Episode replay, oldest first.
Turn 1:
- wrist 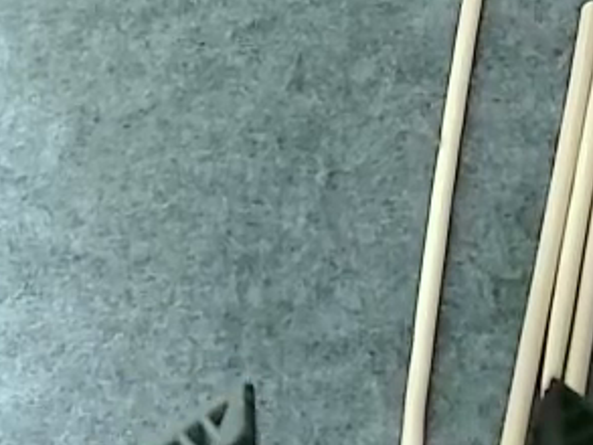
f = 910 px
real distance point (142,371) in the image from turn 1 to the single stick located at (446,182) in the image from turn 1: 4 inches.
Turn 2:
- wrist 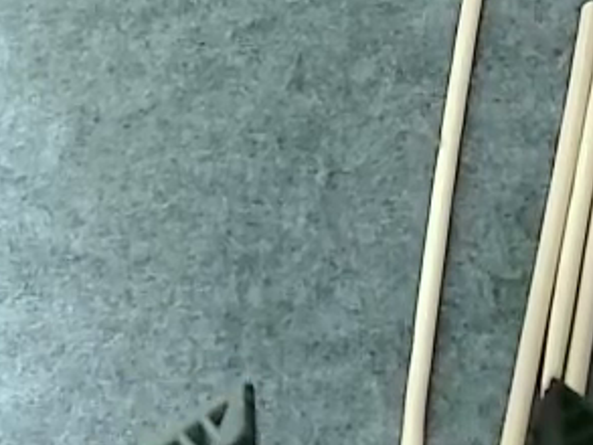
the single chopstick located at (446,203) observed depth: 10 inches.
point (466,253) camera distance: 10 inches.
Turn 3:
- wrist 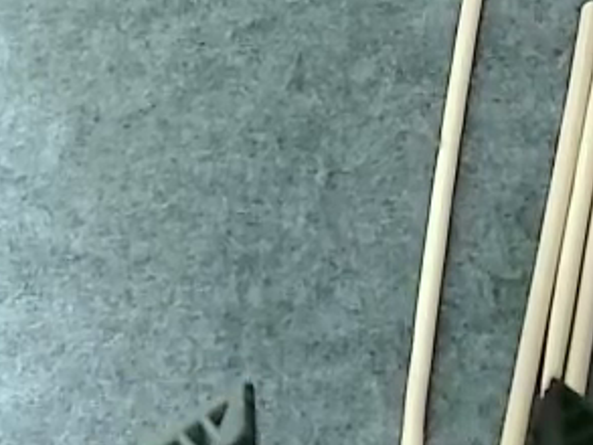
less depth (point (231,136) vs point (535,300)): Point (535,300).
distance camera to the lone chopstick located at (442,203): 10 inches.
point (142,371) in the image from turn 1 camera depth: 10 inches.
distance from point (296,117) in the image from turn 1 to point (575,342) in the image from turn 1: 4 inches.
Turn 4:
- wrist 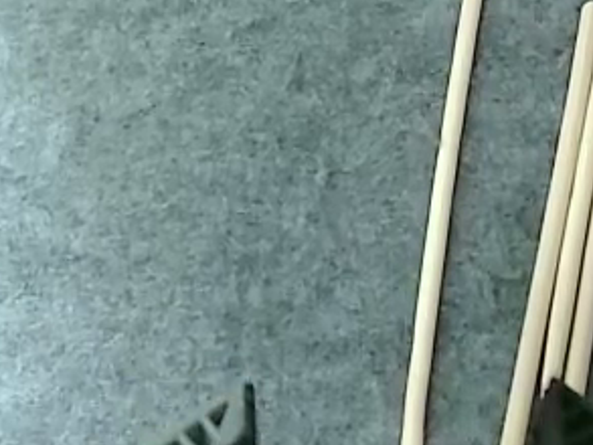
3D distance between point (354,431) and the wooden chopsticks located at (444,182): 3 inches.
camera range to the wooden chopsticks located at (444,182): 10 inches.
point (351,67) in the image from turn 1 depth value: 11 inches.
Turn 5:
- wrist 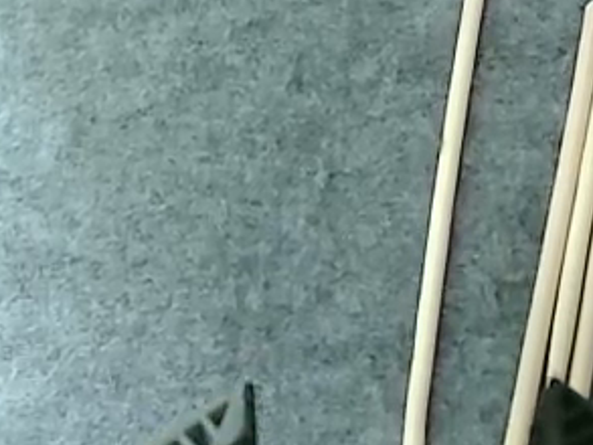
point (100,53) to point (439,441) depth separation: 2 inches.
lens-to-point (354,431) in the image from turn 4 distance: 9 inches.
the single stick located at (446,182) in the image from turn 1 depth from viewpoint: 10 inches.
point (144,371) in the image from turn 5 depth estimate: 10 inches.
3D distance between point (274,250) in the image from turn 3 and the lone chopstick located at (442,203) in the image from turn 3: 2 inches.
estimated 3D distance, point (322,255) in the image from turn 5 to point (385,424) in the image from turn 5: 2 inches.
